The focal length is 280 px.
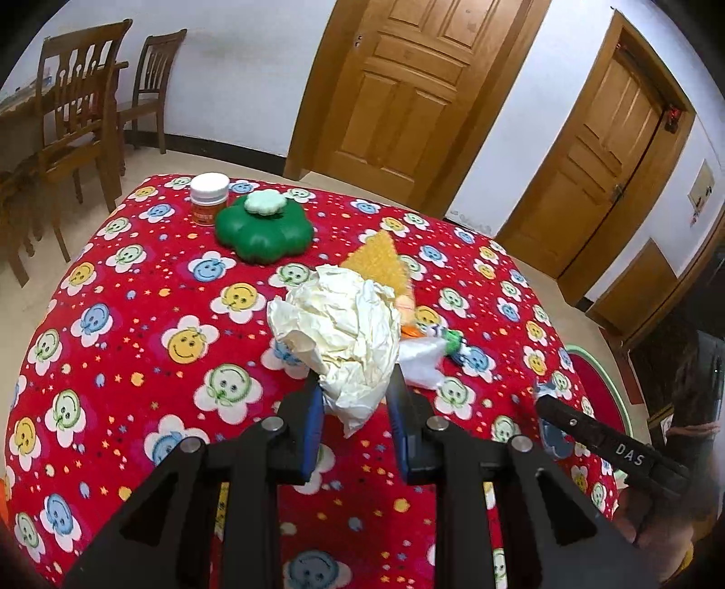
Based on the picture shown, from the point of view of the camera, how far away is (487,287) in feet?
1.051

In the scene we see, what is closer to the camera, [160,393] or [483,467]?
[483,467]

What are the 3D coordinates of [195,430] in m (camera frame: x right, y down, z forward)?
(-0.092, 0.074, 0.125)

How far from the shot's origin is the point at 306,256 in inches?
9.99

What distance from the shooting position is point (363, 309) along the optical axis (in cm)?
11.5

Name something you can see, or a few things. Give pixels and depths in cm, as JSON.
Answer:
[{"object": "counter", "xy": [137, 318], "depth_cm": 15.3}, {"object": "crumpled paper ball", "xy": [340, 330], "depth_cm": 11.3}]

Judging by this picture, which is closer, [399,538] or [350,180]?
[399,538]

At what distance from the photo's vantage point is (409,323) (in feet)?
0.686

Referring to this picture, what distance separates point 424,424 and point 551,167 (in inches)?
67.31

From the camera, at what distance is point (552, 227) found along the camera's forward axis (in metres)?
1.625

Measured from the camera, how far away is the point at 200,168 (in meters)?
1.371

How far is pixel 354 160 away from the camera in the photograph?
1594mm

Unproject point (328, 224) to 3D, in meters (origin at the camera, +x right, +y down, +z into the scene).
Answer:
(-0.034, -0.084, 0.299)

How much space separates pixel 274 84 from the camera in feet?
3.721

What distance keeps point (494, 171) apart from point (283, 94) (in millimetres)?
1230

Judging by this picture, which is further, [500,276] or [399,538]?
[500,276]

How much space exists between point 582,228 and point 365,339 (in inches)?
90.11

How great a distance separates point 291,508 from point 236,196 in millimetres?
306
